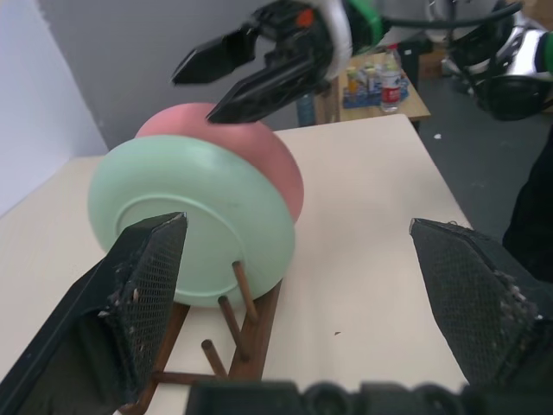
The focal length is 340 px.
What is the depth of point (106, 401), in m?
0.064
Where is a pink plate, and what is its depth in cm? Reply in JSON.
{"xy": [272, 159], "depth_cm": 28.0}
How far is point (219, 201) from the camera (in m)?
0.235
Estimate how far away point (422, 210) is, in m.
0.431
